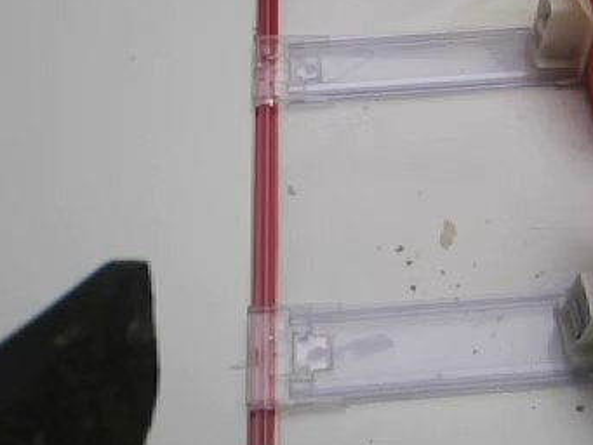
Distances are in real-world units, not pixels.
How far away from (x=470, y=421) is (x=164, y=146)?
17.8 cm

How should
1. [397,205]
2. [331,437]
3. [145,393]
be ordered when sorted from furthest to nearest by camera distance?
[397,205] → [331,437] → [145,393]

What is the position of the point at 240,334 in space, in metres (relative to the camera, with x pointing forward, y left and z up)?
(0.347, 0.021, -0.043)

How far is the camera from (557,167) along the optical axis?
0.36 metres

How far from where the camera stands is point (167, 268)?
1.192ft

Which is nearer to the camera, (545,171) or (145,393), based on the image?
(145,393)

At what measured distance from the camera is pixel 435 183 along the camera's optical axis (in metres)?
0.37

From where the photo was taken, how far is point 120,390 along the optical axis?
4.40 inches

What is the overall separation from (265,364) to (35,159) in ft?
0.47

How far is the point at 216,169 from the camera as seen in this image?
38.3cm

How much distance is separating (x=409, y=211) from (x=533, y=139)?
66mm

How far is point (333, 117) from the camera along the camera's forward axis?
38.9 cm

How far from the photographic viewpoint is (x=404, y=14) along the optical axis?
1.354 feet

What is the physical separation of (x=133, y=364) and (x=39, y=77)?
1.079ft

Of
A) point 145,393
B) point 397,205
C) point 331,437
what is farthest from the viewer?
point 397,205

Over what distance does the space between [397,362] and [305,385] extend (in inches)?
1.42

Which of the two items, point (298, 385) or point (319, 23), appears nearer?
point (298, 385)

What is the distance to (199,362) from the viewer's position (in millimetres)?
344

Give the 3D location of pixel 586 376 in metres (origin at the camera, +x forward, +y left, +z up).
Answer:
(0.325, -0.110, -0.058)

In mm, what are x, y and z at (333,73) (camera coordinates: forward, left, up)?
(400, -17, 70)

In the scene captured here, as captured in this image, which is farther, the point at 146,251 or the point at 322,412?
the point at 146,251

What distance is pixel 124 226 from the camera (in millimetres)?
374

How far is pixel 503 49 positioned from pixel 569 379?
159 millimetres
